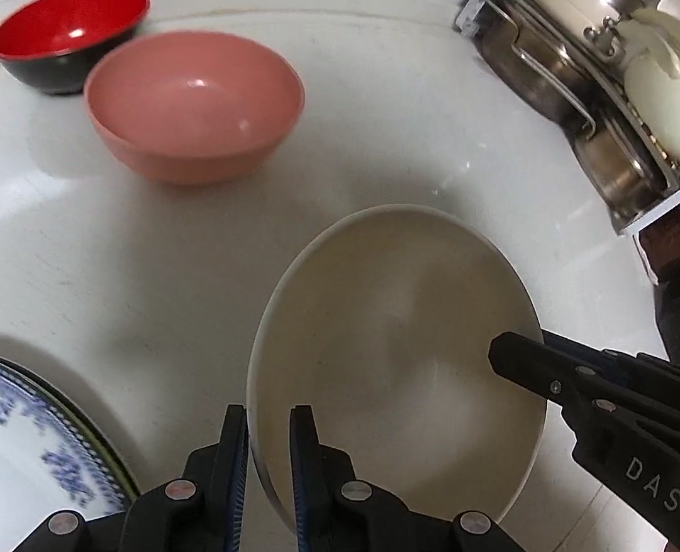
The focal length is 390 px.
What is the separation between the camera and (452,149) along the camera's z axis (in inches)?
13.16

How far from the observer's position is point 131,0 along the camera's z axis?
209 millimetres

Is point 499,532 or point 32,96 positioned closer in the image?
point 499,532

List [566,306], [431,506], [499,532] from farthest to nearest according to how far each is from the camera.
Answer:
[566,306] → [431,506] → [499,532]

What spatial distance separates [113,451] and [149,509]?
99mm

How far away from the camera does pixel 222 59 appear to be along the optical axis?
228 millimetres

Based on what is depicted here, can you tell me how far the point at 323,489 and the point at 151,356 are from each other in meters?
0.13

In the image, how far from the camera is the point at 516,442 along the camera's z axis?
5.52 inches

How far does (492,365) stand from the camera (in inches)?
5.88

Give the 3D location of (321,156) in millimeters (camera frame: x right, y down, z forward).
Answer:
(-11, -86, 268)

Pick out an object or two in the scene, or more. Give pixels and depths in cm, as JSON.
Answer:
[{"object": "counter", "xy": [24, 219], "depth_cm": 17.1}, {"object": "cream bowl", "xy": [401, 358], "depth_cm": 16.3}]

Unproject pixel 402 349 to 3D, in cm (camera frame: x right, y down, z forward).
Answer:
(2.8, 3.1, 16.3)

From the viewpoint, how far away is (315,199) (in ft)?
0.81

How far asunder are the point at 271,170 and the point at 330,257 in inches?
5.30

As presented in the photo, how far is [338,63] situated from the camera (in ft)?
1.10

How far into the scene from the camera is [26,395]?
118 mm

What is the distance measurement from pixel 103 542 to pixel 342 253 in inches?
4.54

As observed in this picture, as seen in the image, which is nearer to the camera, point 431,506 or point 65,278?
point 431,506
